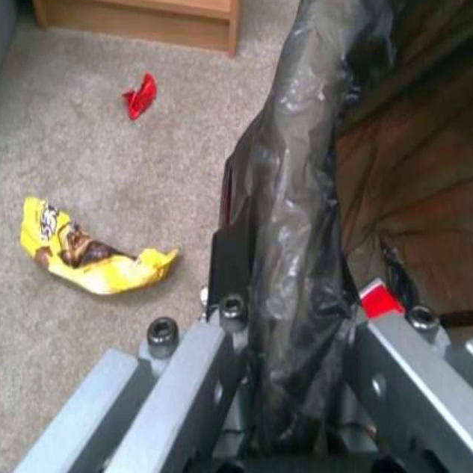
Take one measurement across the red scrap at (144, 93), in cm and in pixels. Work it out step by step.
True span ~ 6.5 cm
Endpoints: (128, 109), (156, 83)
Span in the image = sqrt((156 - 128)**2 + (109 - 83)**2) = 38 px
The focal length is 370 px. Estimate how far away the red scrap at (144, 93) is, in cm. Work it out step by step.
Depth = focal length * true span / span in the image = 370 * 6.5 / 38 = 63.3 cm
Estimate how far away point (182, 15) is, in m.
0.712
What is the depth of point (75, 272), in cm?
41.6
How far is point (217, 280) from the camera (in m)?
0.115
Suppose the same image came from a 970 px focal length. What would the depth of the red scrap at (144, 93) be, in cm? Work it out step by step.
Depth = focal length * true span / span in the image = 970 * 6.5 / 38 = 165.9 cm
